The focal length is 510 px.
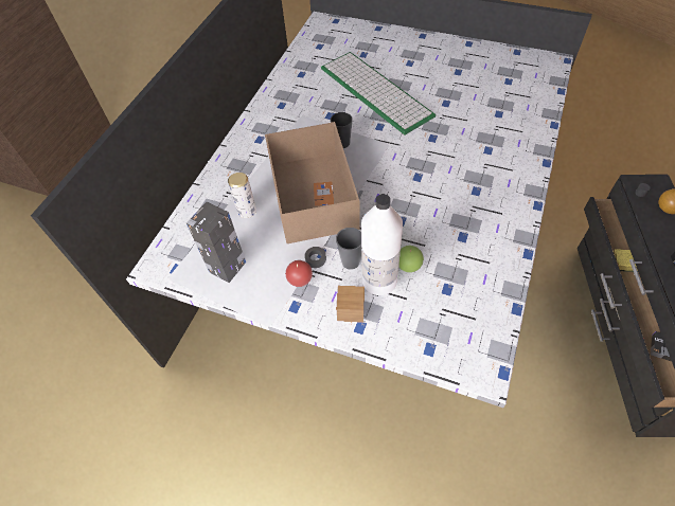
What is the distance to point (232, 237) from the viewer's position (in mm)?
1228

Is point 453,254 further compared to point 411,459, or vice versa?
point 411,459

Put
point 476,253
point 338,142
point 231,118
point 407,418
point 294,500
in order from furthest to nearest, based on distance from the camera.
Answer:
1. point 231,118
2. point 407,418
3. point 294,500
4. point 338,142
5. point 476,253

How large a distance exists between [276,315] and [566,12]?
1364 millimetres

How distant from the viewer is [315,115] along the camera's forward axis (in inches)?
65.00

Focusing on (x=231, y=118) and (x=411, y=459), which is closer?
(x=411, y=459)

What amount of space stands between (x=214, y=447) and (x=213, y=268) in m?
0.794

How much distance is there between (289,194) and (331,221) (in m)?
0.198

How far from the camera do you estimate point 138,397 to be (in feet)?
6.140

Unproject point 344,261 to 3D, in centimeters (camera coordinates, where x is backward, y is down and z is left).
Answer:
(-128.6, 2.2, -1.8)

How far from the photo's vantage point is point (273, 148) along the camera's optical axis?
1.480 m

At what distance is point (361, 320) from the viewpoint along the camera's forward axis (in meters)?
1.219

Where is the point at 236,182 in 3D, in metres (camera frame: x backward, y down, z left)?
(-1.319, -0.181, 0.258)

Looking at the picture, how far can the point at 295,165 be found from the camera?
5.002ft

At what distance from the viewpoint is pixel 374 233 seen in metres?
1.073

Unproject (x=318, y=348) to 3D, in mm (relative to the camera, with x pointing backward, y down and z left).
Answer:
(-1948, 363, 72)

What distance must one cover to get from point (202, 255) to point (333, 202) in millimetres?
393

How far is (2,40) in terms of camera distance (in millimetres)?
2011

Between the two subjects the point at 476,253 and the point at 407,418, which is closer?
the point at 476,253

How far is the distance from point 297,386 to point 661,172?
191.8 centimetres

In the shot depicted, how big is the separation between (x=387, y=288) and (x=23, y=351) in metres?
1.562

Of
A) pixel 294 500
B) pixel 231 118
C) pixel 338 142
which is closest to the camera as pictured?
pixel 338 142

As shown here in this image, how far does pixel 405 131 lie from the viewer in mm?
1571
